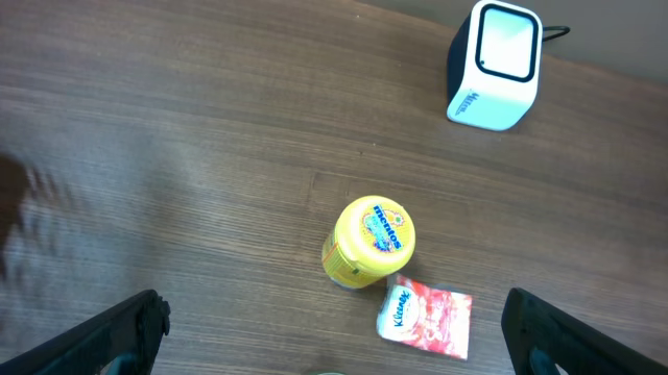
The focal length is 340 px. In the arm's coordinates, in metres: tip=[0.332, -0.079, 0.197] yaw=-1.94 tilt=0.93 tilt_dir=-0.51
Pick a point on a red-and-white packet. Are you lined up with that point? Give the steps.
Red-and-white packet: at (423, 321)
Where the gripper would land, going straight down: (284, 337)
Error right in the picture ≈ 0.110 m
Error up in the picture ≈ 0.013 m
Picture right, in the arm's axes = (cos(yaw), sin(yaw)) = (cos(-1.94), sin(-1.94)) = (-0.361, -0.933)
Picture up, in the arm's axes = (-sin(yaw), cos(yaw)) = (0.933, -0.361)
Move = error right × picture right + error up × picture up = 0.110 × (-0.361, -0.933) + 0.013 × (0.933, -0.361) = (-0.028, -0.107) m
New position = tip + move = (0.332, -0.079) + (-0.028, -0.107) = (0.304, -0.186) m
Length of the move = √((-0.028)² + (-0.107)²) = 0.111 m
Lined up (within 0.02 m)? 0.111 ≥ 0.02, so no
